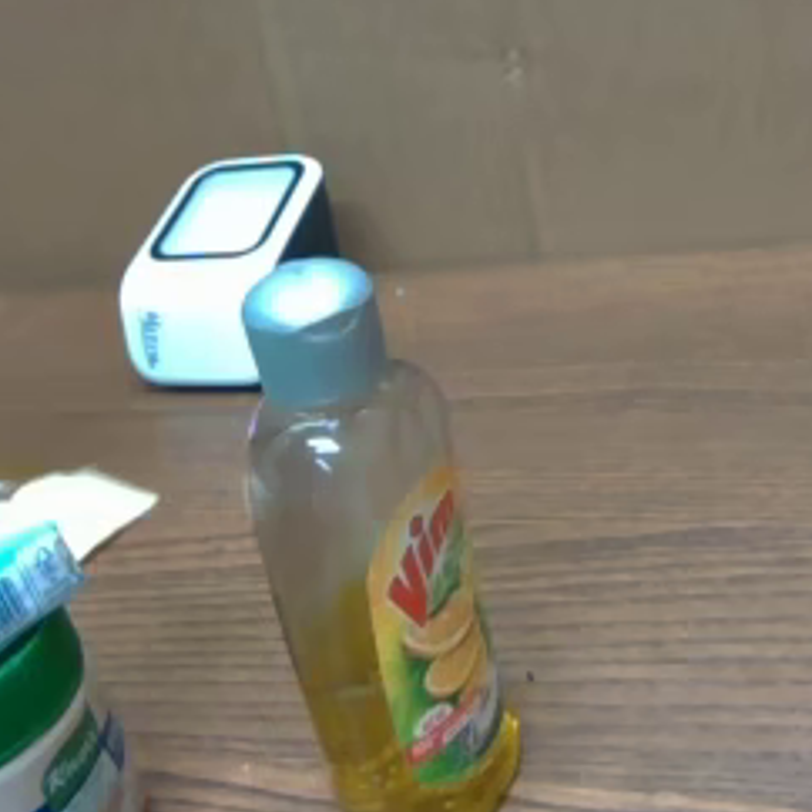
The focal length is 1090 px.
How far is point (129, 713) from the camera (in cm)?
36.7
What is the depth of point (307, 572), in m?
0.262
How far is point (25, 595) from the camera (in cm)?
27.4
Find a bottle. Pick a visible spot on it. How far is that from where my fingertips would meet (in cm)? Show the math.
Where the fingertips would meet: pixel (461, 713), depth ≈ 9.5 cm
Bottle: pixel (357, 515), depth ≈ 25.4 cm
Ahead = object depth - fingertip depth = 25.4 - 9.5 = 15.9 cm
Right of the fingertips ≈ -2.5 cm
Down from the fingertips ≈ 1.2 cm
Distance = √(ahead² + right² + down²) = √(15.9² + (-2.5)² + 1.2²) = 16.1 cm
